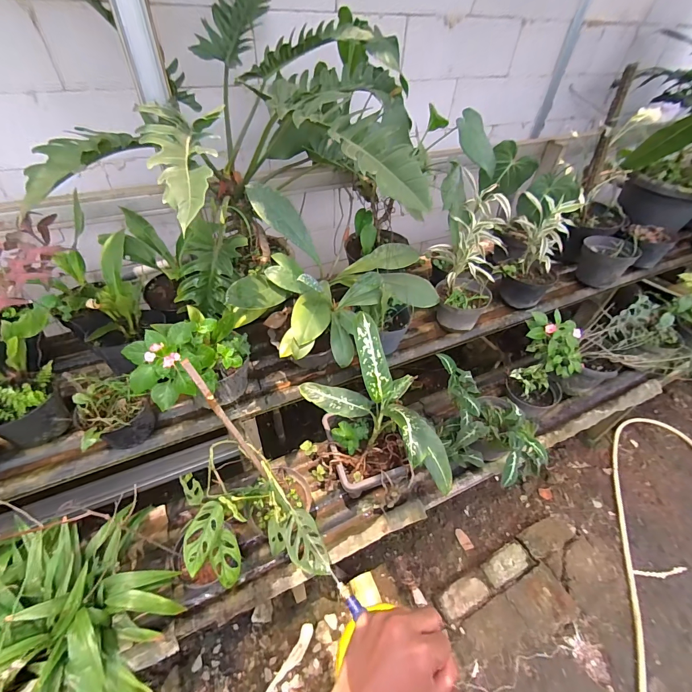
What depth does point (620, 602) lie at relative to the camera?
1290mm

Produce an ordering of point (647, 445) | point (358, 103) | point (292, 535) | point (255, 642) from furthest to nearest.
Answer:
point (647, 445) → point (255, 642) → point (358, 103) → point (292, 535)

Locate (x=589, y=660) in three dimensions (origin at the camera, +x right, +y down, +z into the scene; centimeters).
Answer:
(85.1, 109.9, 119.0)

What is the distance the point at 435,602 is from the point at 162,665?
3.177 ft

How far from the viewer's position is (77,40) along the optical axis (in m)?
1.01

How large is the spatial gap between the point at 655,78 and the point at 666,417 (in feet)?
6.20

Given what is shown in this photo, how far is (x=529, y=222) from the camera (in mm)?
1164

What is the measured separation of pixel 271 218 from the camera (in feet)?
3.07

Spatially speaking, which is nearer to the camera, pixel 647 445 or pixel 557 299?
pixel 557 299

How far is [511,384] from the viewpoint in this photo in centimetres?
126.3

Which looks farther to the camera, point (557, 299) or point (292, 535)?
point (557, 299)

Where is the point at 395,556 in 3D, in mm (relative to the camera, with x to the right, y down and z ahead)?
(209, 881, 1429)

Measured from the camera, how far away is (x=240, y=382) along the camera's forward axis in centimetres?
89.6

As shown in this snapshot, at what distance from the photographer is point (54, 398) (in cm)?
83.3

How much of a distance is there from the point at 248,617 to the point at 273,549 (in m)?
0.69

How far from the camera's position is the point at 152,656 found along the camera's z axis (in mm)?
806

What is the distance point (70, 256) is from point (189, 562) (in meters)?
0.82

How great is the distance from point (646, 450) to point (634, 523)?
469mm

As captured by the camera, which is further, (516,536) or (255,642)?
(516,536)

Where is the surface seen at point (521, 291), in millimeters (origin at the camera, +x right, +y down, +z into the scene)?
(624, -193, 1213)

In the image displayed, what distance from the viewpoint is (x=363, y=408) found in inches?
34.26

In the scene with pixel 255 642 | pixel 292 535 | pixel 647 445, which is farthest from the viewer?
pixel 647 445

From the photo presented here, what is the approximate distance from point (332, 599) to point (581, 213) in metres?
1.87
